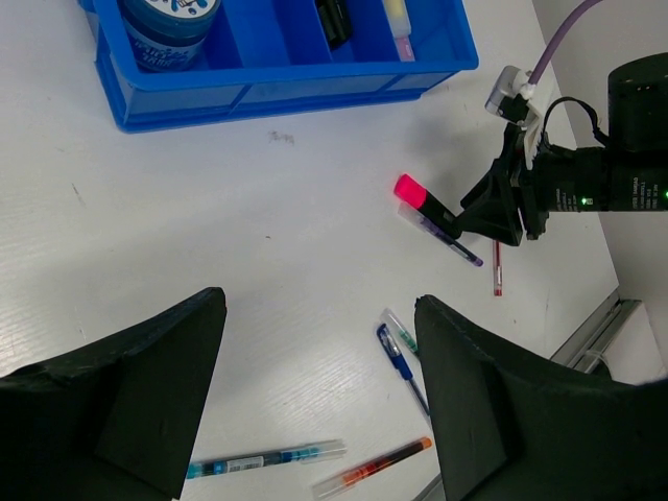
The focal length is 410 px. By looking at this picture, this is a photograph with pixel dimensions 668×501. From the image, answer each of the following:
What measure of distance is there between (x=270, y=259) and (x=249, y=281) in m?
0.027

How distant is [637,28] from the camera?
2.054 ft

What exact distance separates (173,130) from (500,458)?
33.0 centimetres

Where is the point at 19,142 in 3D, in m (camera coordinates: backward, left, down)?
(-0.270, 0.210, -0.075)

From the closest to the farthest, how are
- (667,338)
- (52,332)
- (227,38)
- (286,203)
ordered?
(52,332)
(227,38)
(286,203)
(667,338)

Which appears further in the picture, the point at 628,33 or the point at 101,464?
the point at 628,33

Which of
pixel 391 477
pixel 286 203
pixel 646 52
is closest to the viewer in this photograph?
pixel 286 203

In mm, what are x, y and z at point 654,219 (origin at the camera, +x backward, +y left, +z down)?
(-694, -550, -59)

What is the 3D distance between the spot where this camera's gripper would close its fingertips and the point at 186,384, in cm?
5.4

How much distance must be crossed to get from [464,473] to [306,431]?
0.963 feet

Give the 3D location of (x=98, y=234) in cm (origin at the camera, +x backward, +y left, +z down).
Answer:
(-29.0, 16.8, -1.4)

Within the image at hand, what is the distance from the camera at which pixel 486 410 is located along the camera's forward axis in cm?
7.8

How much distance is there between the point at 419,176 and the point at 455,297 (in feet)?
0.487

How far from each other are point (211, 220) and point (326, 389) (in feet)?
0.598

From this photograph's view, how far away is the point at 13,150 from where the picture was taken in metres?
0.268

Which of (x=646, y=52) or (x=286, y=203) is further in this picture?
(x=646, y=52)

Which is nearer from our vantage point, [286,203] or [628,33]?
[286,203]

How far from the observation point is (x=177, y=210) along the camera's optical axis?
0.322 meters

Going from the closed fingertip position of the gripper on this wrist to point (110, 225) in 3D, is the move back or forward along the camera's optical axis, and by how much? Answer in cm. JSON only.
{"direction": "forward", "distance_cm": 14.5}

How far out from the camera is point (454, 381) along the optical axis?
3.90 inches

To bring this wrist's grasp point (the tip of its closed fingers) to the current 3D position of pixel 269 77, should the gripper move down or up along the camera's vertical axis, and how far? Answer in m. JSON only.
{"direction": "up", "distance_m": 0.139}

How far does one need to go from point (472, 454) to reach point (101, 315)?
0.276 meters

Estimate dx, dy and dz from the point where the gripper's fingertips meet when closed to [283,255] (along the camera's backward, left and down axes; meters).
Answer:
(-0.219, 0.039, -0.016)

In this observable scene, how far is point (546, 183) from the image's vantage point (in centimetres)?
37.0

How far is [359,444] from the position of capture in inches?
15.27

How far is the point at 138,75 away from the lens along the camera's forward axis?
23.6 centimetres

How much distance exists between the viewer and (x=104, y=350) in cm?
8.8
